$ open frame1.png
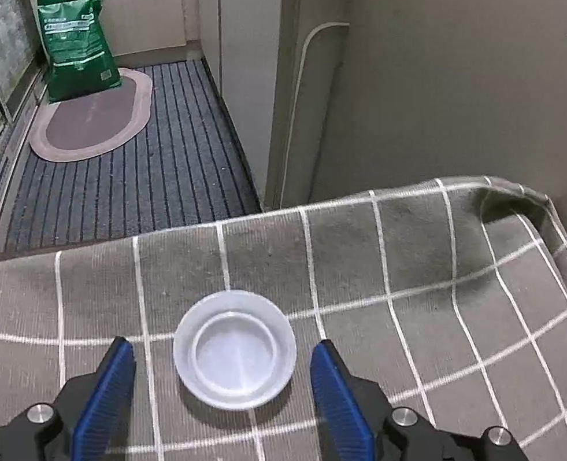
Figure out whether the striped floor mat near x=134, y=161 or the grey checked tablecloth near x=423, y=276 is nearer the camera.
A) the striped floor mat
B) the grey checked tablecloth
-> B
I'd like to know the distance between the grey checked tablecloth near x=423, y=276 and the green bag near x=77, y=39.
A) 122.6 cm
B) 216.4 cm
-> A
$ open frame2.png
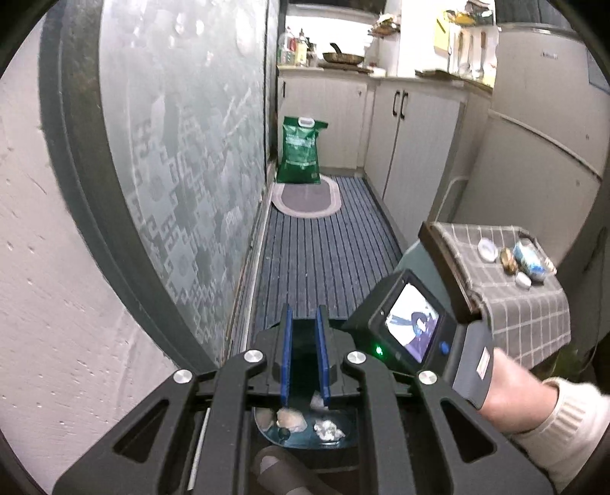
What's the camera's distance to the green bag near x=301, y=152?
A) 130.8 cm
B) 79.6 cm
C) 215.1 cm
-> A
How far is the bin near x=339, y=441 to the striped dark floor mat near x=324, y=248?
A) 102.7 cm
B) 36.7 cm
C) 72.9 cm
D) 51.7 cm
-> C
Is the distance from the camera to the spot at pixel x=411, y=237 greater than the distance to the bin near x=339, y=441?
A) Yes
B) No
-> A
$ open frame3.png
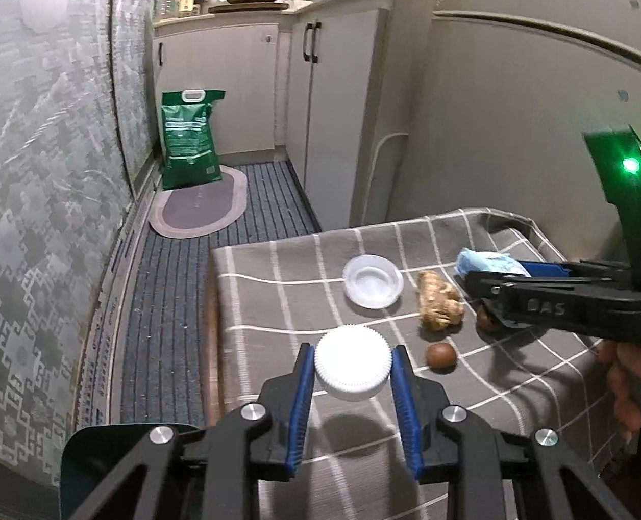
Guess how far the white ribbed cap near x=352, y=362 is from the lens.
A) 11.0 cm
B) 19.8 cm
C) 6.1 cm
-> A
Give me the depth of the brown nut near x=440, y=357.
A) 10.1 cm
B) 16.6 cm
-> B
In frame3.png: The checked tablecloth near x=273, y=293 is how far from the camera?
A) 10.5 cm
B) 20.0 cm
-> B
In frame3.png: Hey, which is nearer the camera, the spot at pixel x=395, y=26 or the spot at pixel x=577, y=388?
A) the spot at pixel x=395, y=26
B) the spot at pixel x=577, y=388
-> B
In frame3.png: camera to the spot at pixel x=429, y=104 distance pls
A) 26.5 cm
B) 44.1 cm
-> B
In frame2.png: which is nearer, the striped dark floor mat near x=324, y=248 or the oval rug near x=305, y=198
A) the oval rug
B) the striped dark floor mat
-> B
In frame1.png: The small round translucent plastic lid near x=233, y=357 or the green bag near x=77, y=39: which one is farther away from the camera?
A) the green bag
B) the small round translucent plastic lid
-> A
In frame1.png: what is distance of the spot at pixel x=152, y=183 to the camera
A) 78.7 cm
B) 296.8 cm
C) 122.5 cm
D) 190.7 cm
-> A
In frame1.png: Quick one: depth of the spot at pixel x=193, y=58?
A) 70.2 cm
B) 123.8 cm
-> B
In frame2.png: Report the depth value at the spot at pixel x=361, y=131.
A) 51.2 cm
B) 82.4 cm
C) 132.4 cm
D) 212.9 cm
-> C
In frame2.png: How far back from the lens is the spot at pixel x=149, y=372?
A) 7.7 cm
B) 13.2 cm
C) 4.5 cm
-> B
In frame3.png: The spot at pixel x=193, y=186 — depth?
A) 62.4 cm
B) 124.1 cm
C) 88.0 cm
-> B
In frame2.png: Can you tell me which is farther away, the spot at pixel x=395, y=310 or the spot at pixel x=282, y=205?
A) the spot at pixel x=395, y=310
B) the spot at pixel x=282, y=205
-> B
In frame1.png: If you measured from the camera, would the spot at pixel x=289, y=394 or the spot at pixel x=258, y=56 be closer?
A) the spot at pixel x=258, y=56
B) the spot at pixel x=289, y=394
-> B
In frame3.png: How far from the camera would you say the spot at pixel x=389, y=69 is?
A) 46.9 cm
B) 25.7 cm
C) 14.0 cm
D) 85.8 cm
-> A
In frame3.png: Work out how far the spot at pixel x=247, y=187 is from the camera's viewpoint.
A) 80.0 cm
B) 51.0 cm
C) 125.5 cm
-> C
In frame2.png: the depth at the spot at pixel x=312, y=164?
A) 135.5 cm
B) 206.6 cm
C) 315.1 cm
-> A
